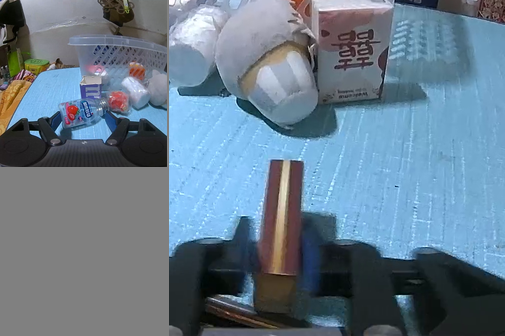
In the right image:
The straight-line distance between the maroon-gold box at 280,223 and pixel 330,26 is 5.3 inches.
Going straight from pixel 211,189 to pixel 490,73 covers 9.8 inches.
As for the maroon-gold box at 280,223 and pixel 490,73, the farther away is pixel 490,73.
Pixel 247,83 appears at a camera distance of 8.1 inches.
